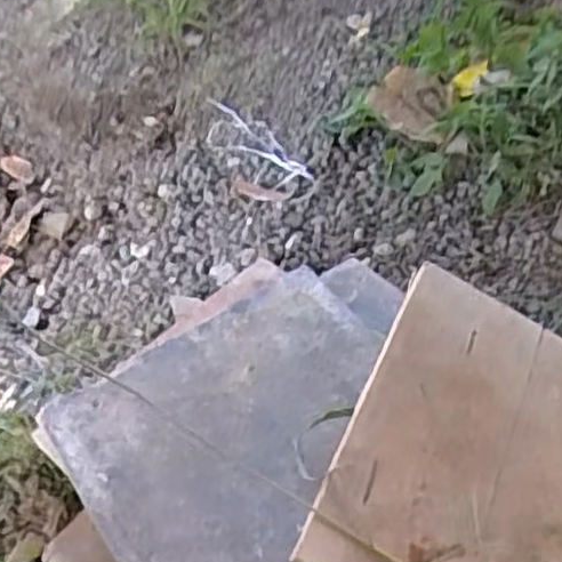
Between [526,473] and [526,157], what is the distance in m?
0.386

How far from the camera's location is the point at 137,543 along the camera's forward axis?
52.7cm

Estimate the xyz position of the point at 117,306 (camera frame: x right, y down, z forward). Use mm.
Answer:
(-155, 25, 772)

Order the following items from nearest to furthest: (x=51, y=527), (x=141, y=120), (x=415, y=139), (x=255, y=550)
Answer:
1. (x=255, y=550)
2. (x=51, y=527)
3. (x=415, y=139)
4. (x=141, y=120)

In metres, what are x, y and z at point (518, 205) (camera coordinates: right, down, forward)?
(0.233, -0.075, 0.789)

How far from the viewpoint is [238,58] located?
977 millimetres

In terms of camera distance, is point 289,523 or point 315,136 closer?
point 289,523

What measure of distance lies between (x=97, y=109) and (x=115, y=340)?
35.0 cm

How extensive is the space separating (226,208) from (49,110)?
0.276 m

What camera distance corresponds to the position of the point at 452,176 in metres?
0.818

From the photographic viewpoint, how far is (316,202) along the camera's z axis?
82.0 cm

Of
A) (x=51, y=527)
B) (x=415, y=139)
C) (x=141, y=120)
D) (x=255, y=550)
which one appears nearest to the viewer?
(x=255, y=550)

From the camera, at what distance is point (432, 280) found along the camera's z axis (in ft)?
1.896

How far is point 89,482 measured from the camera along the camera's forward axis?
1.847 feet

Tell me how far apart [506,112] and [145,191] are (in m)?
0.385

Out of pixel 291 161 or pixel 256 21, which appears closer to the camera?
pixel 291 161

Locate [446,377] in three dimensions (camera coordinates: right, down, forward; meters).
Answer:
(0.112, 0.065, 0.539)

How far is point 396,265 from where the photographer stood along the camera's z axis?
2.496 feet

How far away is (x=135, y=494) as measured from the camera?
0.554 meters

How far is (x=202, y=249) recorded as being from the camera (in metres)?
0.803

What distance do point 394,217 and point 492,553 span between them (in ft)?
1.311

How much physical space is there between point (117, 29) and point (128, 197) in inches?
12.25

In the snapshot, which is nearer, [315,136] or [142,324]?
[142,324]
